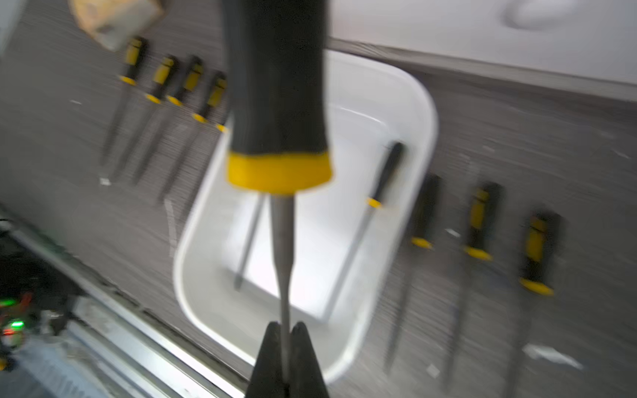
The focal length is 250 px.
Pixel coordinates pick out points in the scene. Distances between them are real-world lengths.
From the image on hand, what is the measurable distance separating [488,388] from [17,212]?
60.7cm

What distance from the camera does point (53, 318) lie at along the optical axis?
276 mm

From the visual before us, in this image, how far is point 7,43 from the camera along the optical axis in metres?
0.36

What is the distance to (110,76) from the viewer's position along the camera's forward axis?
0.32m

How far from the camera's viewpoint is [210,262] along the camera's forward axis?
23.5 cm

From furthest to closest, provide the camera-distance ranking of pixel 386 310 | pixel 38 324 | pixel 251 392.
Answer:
pixel 38 324 → pixel 386 310 → pixel 251 392

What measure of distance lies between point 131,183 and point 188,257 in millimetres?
168

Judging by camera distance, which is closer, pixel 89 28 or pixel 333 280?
pixel 333 280

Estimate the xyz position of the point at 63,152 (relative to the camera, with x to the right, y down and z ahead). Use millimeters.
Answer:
(-369, -63, 320)

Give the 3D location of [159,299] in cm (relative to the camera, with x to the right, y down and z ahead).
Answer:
(-18.7, 11.0, 27.6)

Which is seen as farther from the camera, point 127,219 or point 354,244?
point 127,219

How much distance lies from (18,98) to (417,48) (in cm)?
58.4

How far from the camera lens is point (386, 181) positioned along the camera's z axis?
9.11 inches

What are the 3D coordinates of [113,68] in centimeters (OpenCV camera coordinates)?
(-29.1, -17.3, 31.9)

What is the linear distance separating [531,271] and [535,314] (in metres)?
0.03

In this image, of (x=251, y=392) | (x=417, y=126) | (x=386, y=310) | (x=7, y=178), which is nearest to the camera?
(x=251, y=392)

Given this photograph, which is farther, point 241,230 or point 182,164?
point 182,164

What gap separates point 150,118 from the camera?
301 millimetres

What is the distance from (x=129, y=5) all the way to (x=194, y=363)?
0.41 metres

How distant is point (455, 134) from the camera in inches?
9.64

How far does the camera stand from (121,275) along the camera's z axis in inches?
11.29

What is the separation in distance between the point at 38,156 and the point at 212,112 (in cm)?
29.6

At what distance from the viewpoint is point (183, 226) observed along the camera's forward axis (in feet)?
0.92
